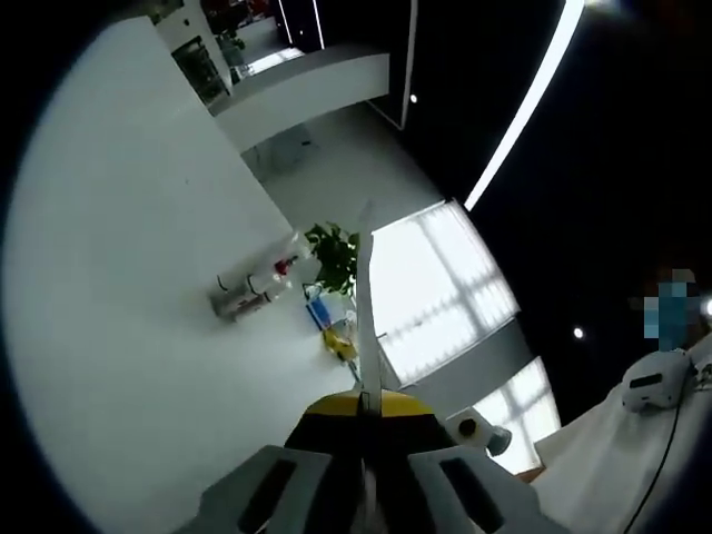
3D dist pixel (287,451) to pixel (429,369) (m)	2.7
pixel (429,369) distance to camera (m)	2.5
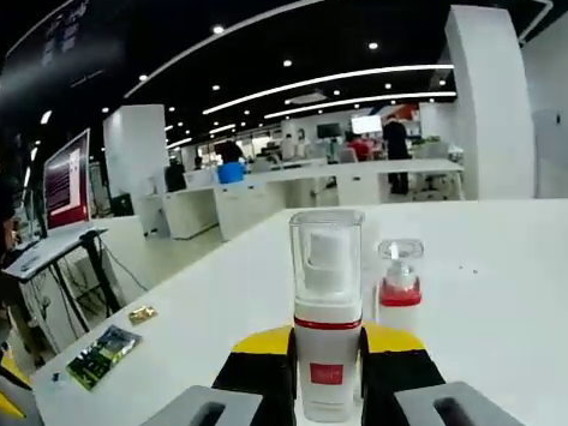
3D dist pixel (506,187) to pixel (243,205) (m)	2.9
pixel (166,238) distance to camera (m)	4.0
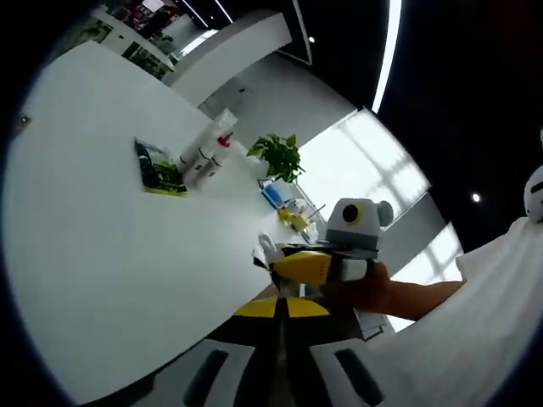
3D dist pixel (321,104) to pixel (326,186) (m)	1.4
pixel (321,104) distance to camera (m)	2.5
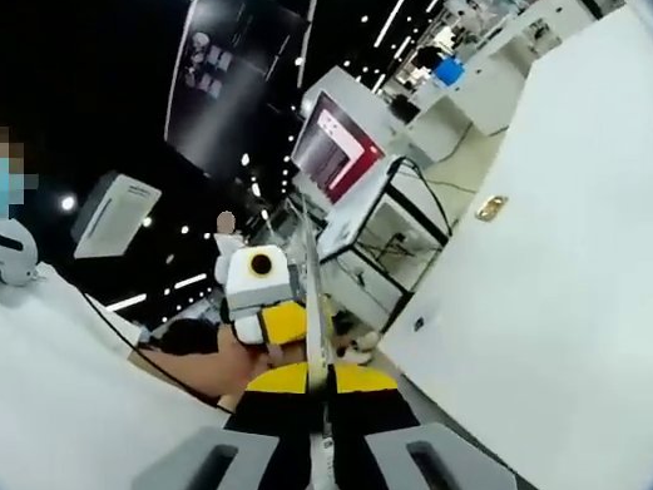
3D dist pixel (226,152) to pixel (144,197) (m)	2.2
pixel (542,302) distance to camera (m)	0.2
